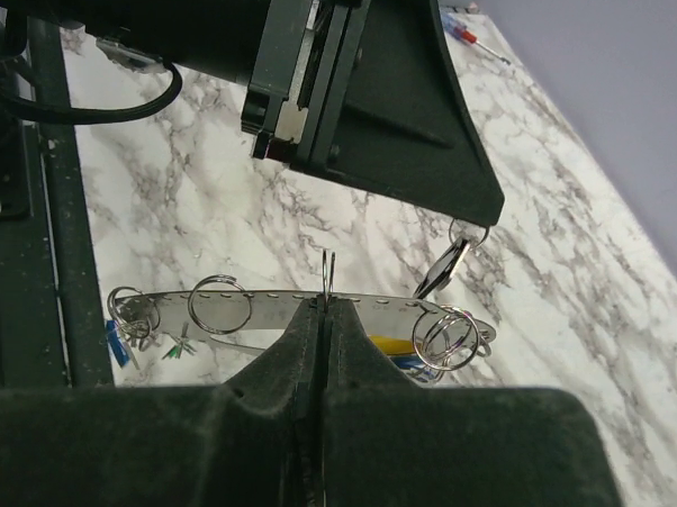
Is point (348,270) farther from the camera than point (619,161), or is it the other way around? point (619,161)
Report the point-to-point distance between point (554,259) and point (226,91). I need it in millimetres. about 463 mm
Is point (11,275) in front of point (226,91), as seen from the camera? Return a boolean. true
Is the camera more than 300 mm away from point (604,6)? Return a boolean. true
